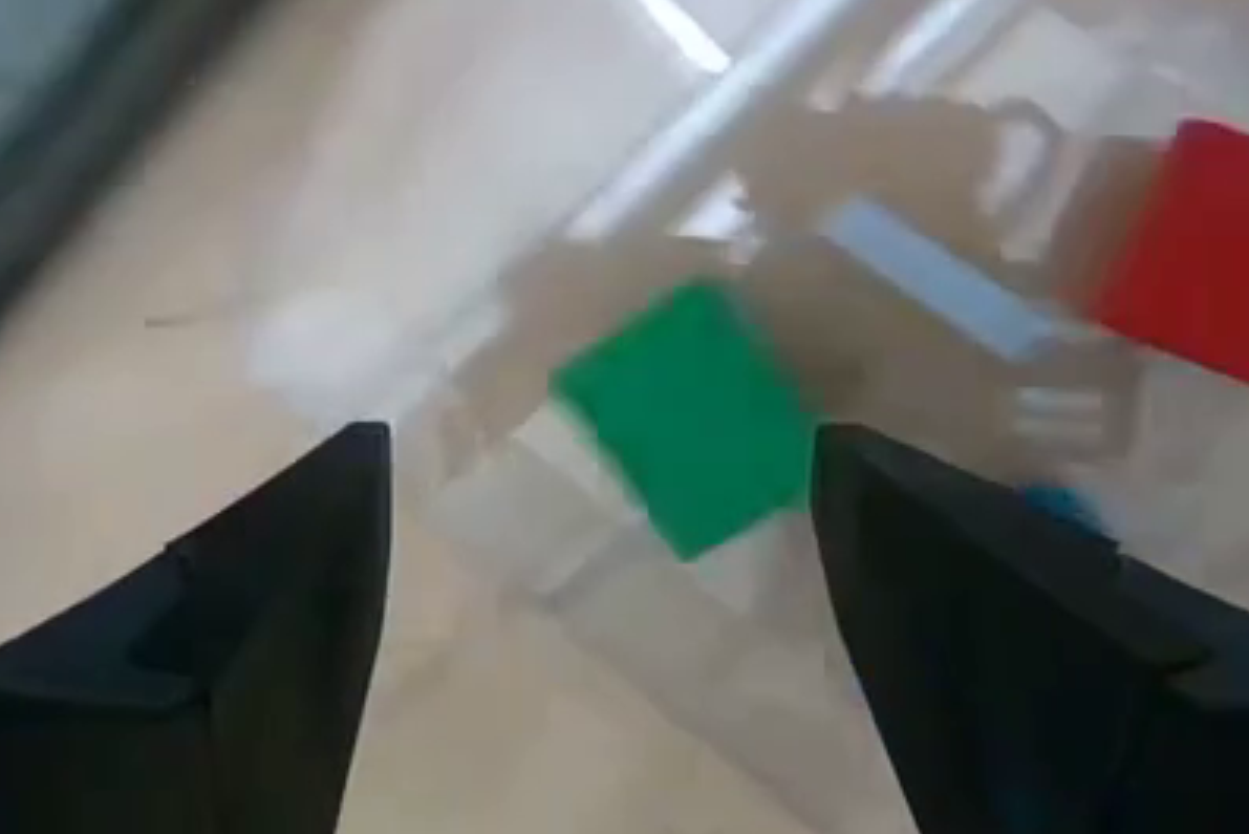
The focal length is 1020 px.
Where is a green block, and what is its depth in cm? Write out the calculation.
Pixel: (681, 394)
Opposite edges: (630, 323), (766, 515)
Apparent span = √((766 − 630)² + (515 − 323)²) = 235 px
Actual span ≈ 3.6 cm
Depth = focal length × actual span ÷ apparent span = 1020 × 3.6 ÷ 235 = 15.6 cm
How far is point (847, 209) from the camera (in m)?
0.169
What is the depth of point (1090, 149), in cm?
15.8
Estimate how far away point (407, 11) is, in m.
0.188
